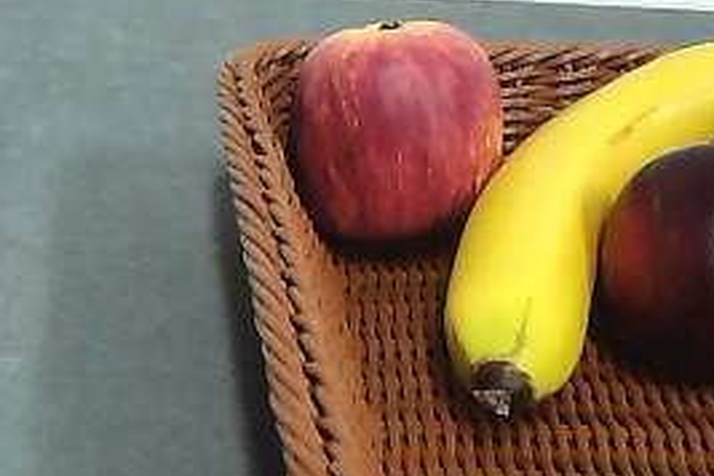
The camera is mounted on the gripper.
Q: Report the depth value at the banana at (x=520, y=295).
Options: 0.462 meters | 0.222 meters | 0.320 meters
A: 0.320 meters
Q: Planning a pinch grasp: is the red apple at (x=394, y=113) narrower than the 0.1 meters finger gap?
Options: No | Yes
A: Yes
